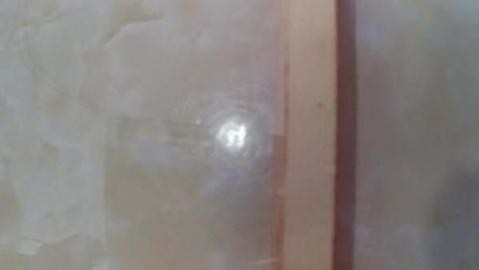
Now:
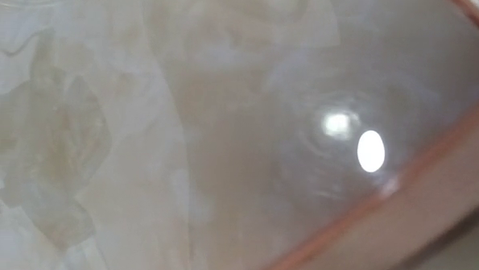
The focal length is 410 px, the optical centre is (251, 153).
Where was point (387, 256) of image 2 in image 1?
out of view
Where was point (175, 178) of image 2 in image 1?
[99, 266]
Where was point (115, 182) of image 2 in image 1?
[32, 257]
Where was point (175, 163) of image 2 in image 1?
[99, 250]
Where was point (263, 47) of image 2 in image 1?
[201, 152]
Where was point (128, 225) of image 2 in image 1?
out of view
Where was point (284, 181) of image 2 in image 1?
out of view
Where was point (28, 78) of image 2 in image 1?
out of view
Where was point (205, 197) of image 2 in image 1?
out of view
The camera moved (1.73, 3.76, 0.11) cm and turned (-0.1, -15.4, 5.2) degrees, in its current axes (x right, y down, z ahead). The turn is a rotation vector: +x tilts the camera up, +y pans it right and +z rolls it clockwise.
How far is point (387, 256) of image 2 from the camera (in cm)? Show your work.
In image 1: out of view, so can't triangulate
Estimated depth ~ 12.2 cm
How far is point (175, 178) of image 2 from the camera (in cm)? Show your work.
In image 1: (99, 266)
Lens distortion: too large to triangulate
Estimated depth ~ 16.3 cm
